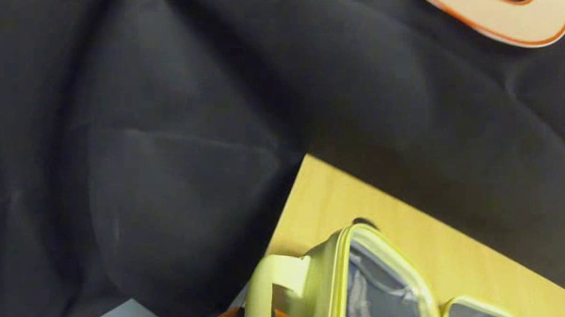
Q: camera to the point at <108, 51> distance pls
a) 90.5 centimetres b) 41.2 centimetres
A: b)
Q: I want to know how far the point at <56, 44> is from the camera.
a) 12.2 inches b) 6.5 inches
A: a)
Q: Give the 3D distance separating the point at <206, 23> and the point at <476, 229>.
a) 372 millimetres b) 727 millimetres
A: b)
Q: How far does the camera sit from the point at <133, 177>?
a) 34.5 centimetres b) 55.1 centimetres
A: b)
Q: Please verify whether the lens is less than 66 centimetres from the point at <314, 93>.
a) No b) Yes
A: b)
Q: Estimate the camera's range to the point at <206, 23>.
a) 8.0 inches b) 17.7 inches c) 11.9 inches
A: b)
